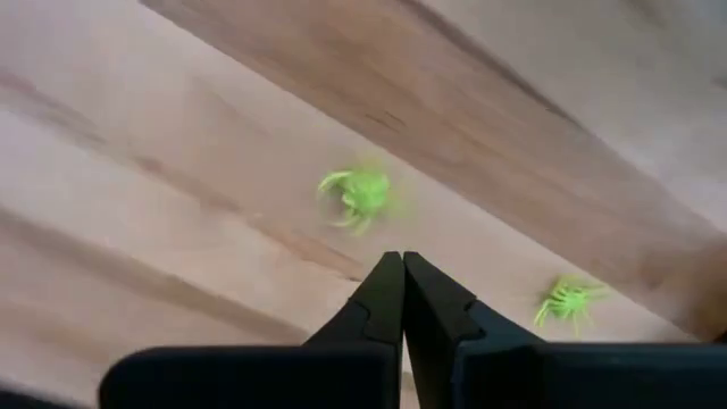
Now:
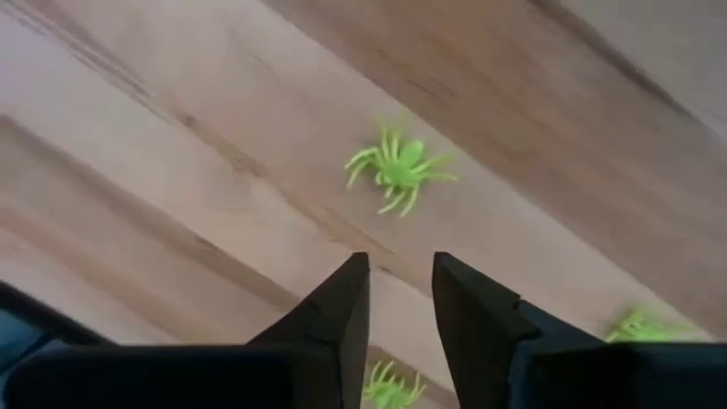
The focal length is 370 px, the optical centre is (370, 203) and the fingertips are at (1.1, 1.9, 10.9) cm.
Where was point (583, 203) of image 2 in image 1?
[512, 199]
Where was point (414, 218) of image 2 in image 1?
[379, 229]
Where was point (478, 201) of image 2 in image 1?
[431, 209]
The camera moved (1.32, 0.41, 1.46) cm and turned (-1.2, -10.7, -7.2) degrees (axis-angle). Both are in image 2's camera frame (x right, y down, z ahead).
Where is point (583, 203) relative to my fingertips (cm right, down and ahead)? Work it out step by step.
Match in image 1: (512, 199)
Lens distortion: small, but the parallax is too slight for a reliable depth
Depth by eye ≈ 11.2 cm
Right of the camera = (x − centre x) × depth / focal length = (583 − 370) × 11.2 / 370 = 6.4 cm
Down from the camera = (y − centre y) × depth / focal length = (203 − 203) × 11.2 / 370 = 0.0 cm
Offset = (right, down, depth) − fingertips = (6.4, 0.0, 11.2) − (1.1, 1.9, 10.9) = (5.3, -1.9, 0.3) cm
Between the fingers? no
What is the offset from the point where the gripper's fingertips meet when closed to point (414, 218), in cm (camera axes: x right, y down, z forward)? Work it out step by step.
Match in image 1: (379, 229)
Lens distortion: small
Without the rotation = (379, 229) rotated by (1.2, 10.7, 7.2) degrees = (446, 227)
Parallax in x = 446 − 414 = 32 px
Pixels from centre = 446 − 370 = 76 px
Depth = (focal length × move right − pixels from centre × move ahead) / parallax = (370 × 1.32 − 76 × 1.46) / 32 = (488.4 − 110.96) / 32 = 377.44 / 32 = 11.8 cm
Right of the camera = (x − centre x) × depth / focal length = (414 − 370) × 11.8 / 370 = 1.4 cm
Down from the camera = (y − centre y) × depth / focal length = (218 − 203) × 11.8 / 370 = 0.5 cm
Offset = (right, down, depth) − fingertips = (1.4, 0.5, 11.8) − (1.1, 1.9, 10.9) = (0.3, -1.4, 0.9) cm
Between the fingers? maybe
